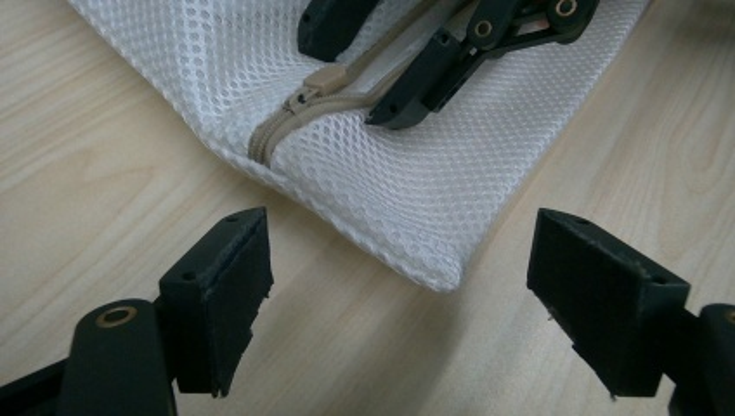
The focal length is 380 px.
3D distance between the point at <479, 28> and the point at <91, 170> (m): 0.14
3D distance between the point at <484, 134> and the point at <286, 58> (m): 0.08
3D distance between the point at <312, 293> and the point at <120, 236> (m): 0.07
